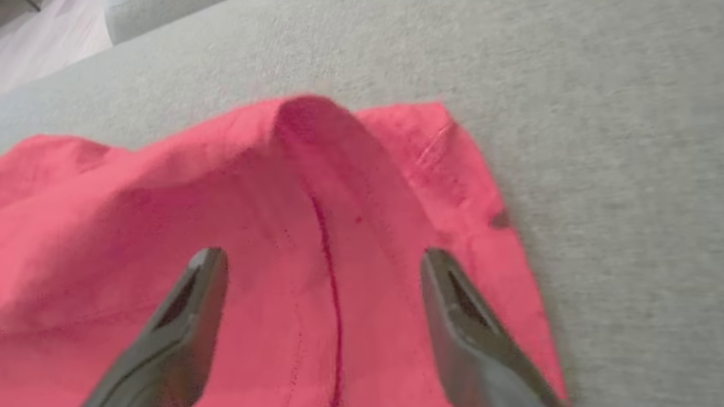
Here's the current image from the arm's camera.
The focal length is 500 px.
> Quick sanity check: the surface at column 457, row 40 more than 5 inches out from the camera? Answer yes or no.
Yes
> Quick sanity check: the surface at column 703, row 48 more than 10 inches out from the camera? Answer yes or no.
No
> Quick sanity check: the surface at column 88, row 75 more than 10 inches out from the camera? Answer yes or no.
Yes
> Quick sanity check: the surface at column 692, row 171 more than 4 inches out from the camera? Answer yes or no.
Yes
